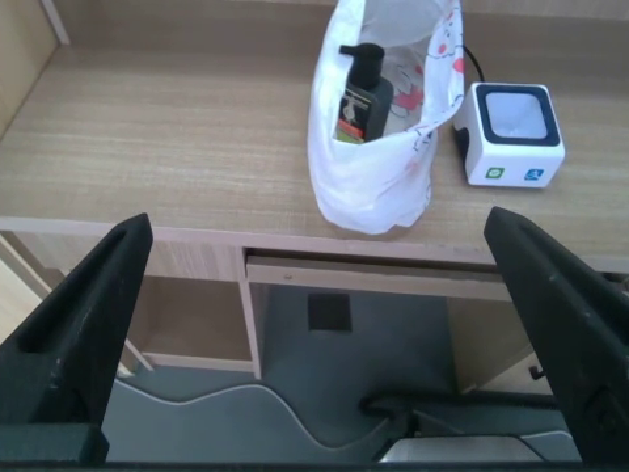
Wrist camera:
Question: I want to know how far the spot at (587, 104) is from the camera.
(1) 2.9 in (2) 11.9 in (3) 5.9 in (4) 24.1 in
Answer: 4

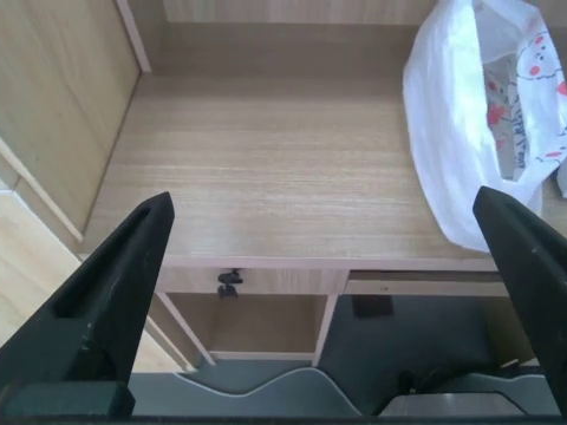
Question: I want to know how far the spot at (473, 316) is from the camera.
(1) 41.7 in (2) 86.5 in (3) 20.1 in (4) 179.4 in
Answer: 1

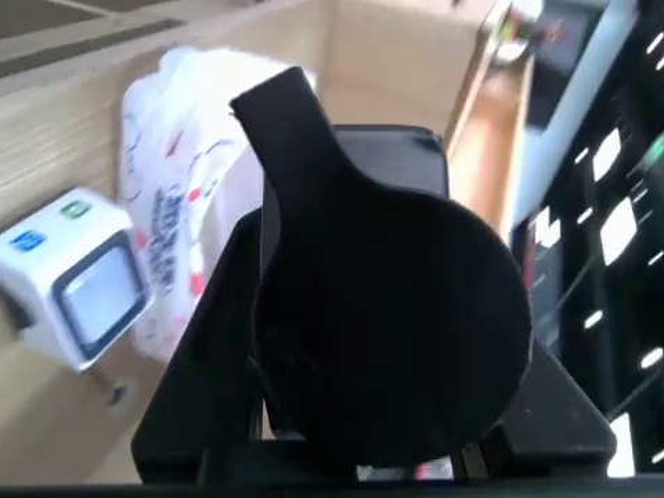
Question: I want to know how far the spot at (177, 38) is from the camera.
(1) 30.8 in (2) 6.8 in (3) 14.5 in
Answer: 3

